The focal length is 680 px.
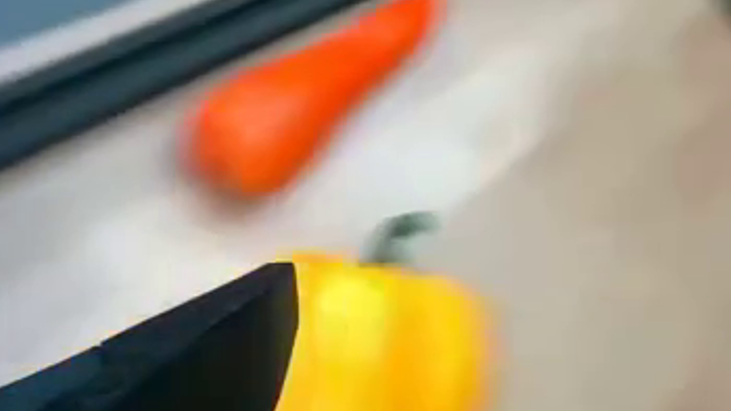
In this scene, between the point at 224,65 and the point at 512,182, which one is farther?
the point at 512,182

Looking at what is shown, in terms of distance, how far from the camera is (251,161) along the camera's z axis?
0.234 m

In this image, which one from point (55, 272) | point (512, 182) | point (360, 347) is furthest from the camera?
point (512, 182)

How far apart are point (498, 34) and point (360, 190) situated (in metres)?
0.114

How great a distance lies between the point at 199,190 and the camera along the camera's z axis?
0.254 metres

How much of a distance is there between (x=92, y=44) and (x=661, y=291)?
26.9 centimetres

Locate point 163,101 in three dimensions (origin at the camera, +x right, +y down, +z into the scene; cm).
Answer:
(-7.1, -3.8, 25.7)

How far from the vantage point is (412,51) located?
0.945 ft

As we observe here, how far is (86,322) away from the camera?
23.0 cm

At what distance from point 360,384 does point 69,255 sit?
0.107 m

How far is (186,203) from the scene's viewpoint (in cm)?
25.1

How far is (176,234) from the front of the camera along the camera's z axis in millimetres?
247

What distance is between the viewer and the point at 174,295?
24.2 centimetres

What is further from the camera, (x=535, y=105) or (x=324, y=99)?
(x=535, y=105)

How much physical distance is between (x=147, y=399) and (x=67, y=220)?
0.588 ft

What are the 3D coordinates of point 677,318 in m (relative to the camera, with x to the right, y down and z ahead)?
(0.157, 0.057, 0.323)

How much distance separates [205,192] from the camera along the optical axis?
0.254 m

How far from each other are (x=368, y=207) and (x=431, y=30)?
3.69 inches

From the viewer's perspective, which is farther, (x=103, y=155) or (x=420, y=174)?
(x=420, y=174)

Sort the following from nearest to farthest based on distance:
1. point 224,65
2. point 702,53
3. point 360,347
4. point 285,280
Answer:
1. point 285,280
2. point 360,347
3. point 224,65
4. point 702,53

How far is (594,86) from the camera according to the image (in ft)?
1.122

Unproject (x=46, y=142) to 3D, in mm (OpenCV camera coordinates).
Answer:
(-100, -21, 236)

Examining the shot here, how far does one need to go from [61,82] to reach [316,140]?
8.2 cm
